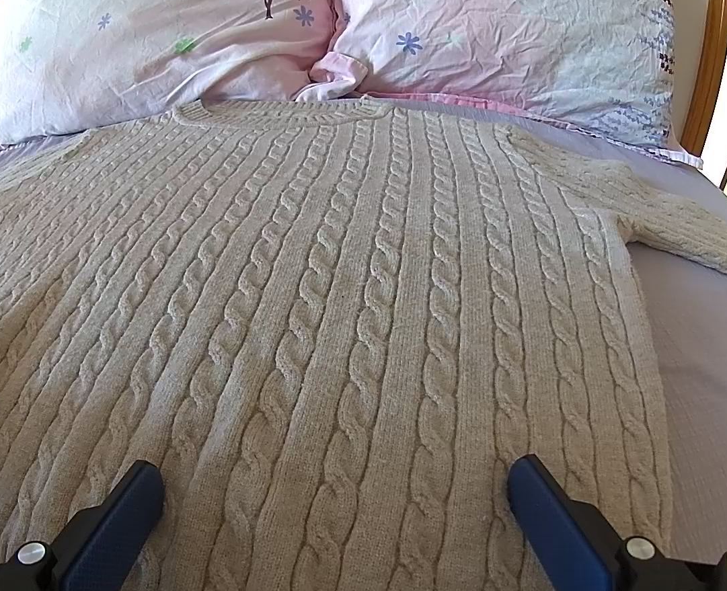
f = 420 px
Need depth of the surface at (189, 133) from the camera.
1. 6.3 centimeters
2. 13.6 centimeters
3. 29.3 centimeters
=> 3
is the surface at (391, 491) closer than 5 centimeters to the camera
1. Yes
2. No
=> 2
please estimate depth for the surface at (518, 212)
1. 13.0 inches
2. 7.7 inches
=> 2
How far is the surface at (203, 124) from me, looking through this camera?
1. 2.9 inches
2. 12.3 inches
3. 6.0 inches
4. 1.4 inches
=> 2
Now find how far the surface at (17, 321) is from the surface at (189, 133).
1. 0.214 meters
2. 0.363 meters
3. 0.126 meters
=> 1
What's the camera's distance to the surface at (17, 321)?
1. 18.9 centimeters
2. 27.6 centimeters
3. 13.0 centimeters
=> 3
